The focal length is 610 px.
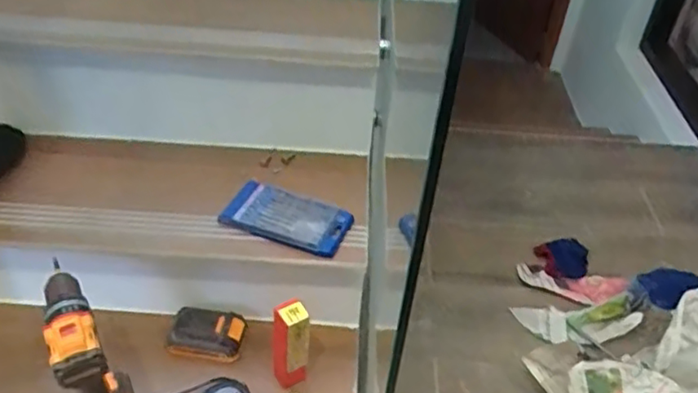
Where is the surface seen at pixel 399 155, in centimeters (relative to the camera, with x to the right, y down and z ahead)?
(9.0, -7.4, 108.9)

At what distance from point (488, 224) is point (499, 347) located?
1.275 feet

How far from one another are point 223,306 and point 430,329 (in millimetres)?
550

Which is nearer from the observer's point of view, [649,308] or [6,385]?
[6,385]

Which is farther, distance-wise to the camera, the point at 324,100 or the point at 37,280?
the point at 324,100

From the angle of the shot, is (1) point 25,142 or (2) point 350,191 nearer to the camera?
(1) point 25,142

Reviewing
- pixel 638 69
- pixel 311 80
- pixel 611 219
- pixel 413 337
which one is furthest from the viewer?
pixel 638 69

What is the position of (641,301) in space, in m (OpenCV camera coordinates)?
(0.621, 0.222, 1.293)

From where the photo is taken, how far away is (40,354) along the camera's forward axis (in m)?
0.914

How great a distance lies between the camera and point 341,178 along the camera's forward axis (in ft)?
3.622

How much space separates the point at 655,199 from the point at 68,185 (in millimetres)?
1422

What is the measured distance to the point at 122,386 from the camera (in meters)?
0.826

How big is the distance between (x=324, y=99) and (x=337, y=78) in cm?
5.8

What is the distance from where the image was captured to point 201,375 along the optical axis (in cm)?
92.3

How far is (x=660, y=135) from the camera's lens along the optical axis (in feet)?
7.721

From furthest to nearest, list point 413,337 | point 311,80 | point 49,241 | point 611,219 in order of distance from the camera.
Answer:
point 611,219, point 413,337, point 311,80, point 49,241

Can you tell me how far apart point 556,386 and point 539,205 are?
0.569 m

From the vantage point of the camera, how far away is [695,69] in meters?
2.431

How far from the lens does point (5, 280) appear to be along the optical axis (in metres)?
0.954

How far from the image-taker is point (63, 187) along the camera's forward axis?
1.043 metres

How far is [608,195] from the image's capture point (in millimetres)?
1612

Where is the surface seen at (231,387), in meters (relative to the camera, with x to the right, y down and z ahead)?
(-0.169, 0.276, 0.880)

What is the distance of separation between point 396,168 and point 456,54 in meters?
0.725
